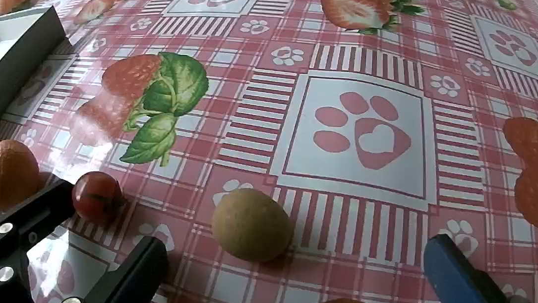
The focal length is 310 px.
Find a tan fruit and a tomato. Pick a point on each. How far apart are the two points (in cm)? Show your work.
Tan fruit: at (252, 224), depth ≈ 9.8 cm
Tomato: at (96, 190), depth ≈ 10.8 cm
Offset across the image ≈ 6.9 cm
Depth offset = 10.8 − 9.8 = 1.0 cm
Straight-line distance = √(offset across the image² + depth offset²) = √(6.9² + 1.0²) = 7.0 cm
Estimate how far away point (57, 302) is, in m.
0.10
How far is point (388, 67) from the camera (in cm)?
17.2
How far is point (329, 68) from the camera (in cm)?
17.1
